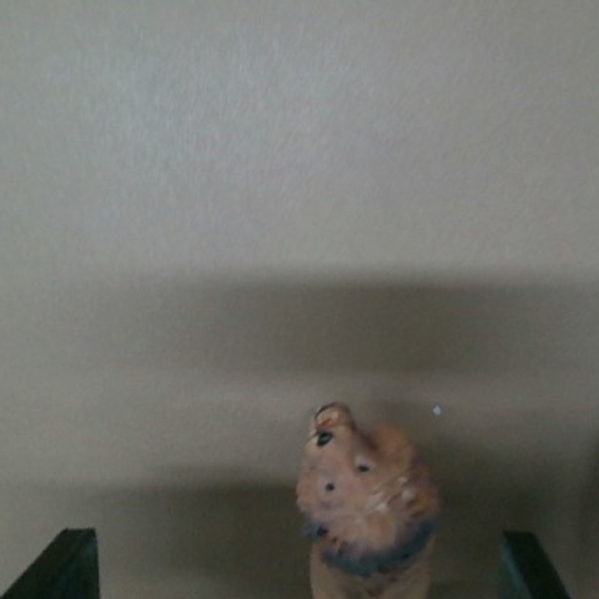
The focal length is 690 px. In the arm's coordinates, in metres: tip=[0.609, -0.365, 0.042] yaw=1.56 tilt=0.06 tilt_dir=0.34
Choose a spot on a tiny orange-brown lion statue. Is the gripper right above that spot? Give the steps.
Tiny orange-brown lion statue: pixel (367, 494)
Going straight down, the gripper lands at: (307, 463)
Offset right in the image ≈ 0.016 m
Offset up in the image ≈ 0.019 m (as if seen from straight overhead; perspective puts the point's pixel below the landing spot)
Image right, in the arm's axes = (cos(yaw), sin(yaw)) = (cos(1.56), sin(1.56)) = (0.011, 1.000)
Image up, in the arm's axes = (-sin(yaw), cos(yaw)) = (-1.000, 0.011)
Move = offset right × image right + offset up × image up = 0.016 × (0.011, 1.000) + 0.019 × (-1.000, 0.011) = (-0.019, 0.016) m
Goal = tip + move = (0.609, -0.365) + (-0.019, 0.016) = (0.590, -0.349) m
Distance to move = √((-0.019)² + 0.016²) = 0.025 m
Lined up (within 0.02 m)? 0.025 ≥ 0.02, so no
